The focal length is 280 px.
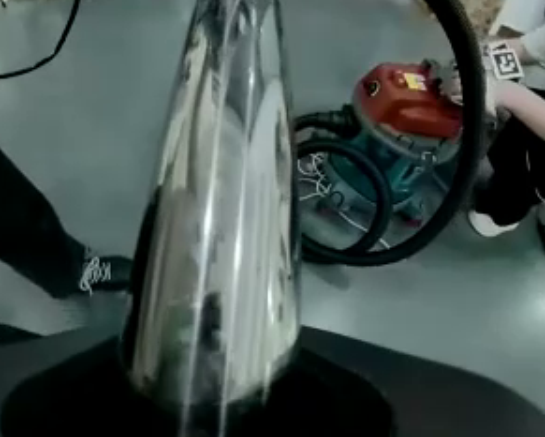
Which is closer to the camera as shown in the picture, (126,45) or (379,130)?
(379,130)

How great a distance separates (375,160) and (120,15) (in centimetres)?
182.1

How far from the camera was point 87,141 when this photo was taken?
2.998 feet

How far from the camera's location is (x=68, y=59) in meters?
1.14

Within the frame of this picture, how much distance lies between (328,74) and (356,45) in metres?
0.42

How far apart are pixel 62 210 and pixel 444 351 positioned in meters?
1.29

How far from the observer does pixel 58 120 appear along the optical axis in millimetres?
934

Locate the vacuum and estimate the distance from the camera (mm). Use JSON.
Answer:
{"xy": [409, 104], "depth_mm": 643}

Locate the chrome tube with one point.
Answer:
(223, 199)

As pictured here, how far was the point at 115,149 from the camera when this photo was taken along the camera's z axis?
92.1 centimetres

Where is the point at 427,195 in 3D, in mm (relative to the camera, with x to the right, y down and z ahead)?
(539, -66, 962)

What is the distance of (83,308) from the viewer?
678 millimetres

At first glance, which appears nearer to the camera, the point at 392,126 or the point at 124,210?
the point at 392,126

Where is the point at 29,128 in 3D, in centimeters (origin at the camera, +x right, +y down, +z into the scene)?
(-103.8, -37.1, 89.0)

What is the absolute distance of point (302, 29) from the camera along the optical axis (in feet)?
4.98

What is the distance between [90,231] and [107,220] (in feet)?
0.21

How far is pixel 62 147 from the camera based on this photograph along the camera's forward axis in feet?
2.89

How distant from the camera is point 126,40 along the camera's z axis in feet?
4.13

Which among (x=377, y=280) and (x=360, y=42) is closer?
(x=377, y=280)
